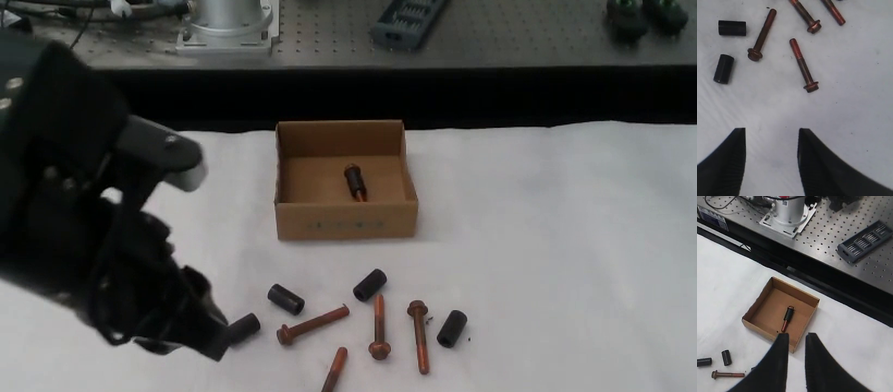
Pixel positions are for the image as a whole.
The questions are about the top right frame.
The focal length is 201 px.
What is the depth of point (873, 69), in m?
0.280
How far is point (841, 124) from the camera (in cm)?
26.5
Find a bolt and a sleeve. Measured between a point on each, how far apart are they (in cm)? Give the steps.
Bolt: pixel (804, 65), depth ≈ 26.1 cm
Sleeve: pixel (724, 69), depth ≈ 23.8 cm
Offset in the image plane ≈ 9.9 cm
Depth offset = 26.1 - 23.8 = 2.3 cm
Distance = √(offset in the image plane² + depth offset²) = √(9.9² + 2.3²) = 10.2 cm
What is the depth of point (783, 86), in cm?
26.3
